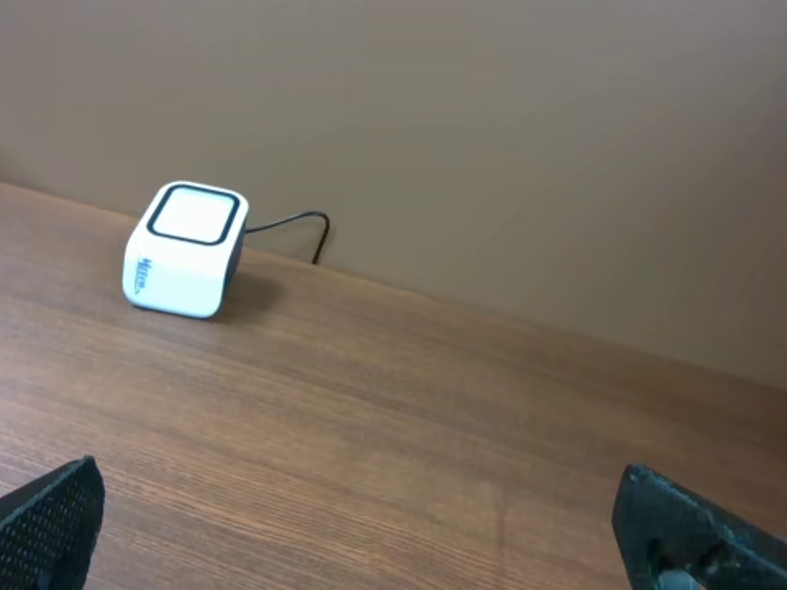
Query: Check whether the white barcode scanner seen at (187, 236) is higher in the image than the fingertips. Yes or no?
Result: Yes.
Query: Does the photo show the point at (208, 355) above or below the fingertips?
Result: Above.
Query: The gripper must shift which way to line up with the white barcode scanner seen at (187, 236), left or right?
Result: Left.
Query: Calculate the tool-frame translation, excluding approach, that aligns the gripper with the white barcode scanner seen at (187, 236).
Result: Left by 155 millimetres and down by 79 millimetres.
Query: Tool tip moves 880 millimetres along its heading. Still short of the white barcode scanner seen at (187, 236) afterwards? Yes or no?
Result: No.
